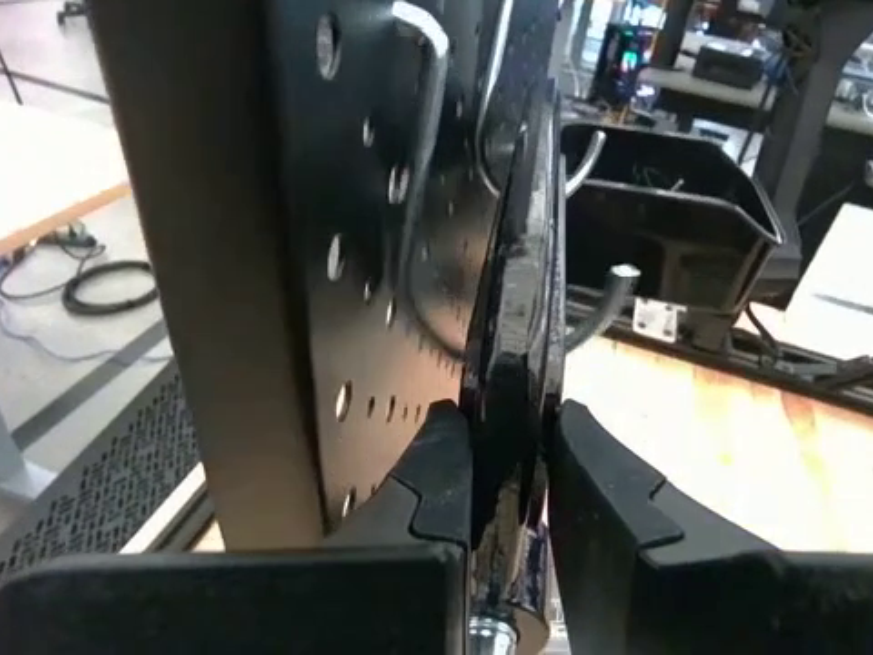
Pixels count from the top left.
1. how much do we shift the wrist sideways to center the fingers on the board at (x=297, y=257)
Left: 3cm
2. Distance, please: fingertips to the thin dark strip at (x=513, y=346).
Approximately 2cm
